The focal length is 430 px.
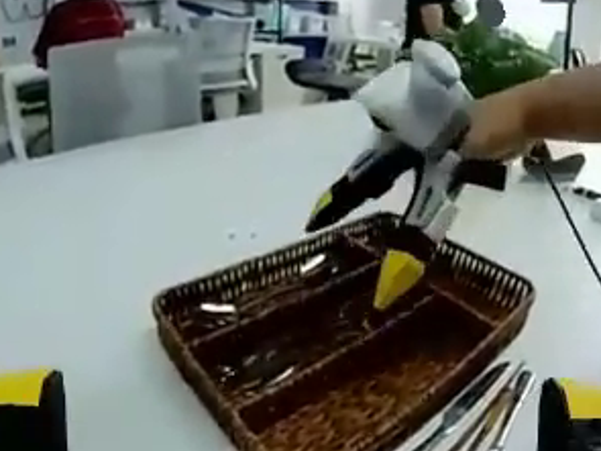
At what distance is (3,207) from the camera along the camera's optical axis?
671 mm

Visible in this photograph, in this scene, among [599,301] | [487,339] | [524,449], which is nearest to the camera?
[524,449]

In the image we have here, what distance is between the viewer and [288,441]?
1.075 feet

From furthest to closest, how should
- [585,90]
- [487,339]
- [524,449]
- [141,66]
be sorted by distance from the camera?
[141,66] → [487,339] → [524,449] → [585,90]

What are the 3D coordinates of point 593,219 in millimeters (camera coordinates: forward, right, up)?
(684, 560, -6)

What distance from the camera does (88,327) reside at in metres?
0.434

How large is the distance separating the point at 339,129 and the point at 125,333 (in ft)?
2.805

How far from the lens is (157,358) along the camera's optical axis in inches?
16.09

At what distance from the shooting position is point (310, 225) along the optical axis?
0.429 metres

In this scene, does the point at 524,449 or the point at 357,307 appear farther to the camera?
the point at 357,307

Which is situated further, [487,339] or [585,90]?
[487,339]

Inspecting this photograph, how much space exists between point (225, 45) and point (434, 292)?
294.8cm

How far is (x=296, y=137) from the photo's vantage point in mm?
1072

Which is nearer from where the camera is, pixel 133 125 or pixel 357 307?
pixel 357 307

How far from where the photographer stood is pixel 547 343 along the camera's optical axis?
0.422 metres

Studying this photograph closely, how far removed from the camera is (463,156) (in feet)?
1.061

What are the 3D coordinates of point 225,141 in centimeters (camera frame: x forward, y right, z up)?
(103.2, -18.6, 20.3)

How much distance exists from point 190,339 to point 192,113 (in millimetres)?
966

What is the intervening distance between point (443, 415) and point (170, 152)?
0.813 m

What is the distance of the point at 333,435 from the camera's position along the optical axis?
0.333 meters

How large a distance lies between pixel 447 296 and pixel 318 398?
0.173m

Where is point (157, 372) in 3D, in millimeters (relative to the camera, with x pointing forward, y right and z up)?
(392, -140, -148)

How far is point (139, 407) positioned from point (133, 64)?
107.2 centimetres
